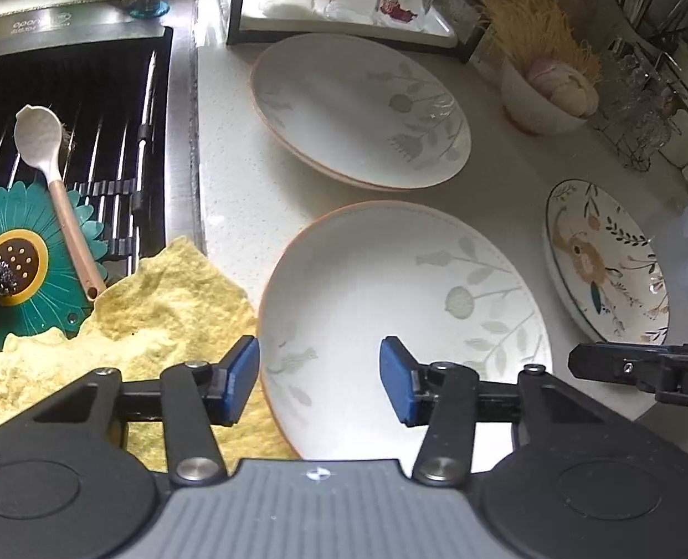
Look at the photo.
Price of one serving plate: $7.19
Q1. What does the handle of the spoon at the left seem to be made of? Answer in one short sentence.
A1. The spoon's handle seems to be made of wood.

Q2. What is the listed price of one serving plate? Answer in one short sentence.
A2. The listed price of one serving plate is $7.19.

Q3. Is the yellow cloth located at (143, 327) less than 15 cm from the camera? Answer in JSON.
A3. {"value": false}

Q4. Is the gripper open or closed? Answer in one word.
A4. Open

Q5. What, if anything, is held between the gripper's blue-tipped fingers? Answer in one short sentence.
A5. Nothing is held between the blue-tipped fingers.

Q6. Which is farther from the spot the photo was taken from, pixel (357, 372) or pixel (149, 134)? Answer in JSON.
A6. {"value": "pixel (149, 134)"}

